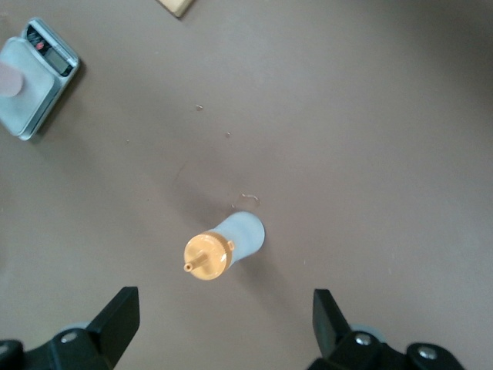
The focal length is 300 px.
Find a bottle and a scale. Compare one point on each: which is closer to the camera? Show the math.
Bottle: at (239, 237), depth ≈ 38.9 cm
Scale: at (38, 53), depth ≈ 56.5 cm
Depths: 38.9 < 56.5
Answer: bottle
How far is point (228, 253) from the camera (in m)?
0.341
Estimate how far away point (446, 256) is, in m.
0.414
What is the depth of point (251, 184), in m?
0.486
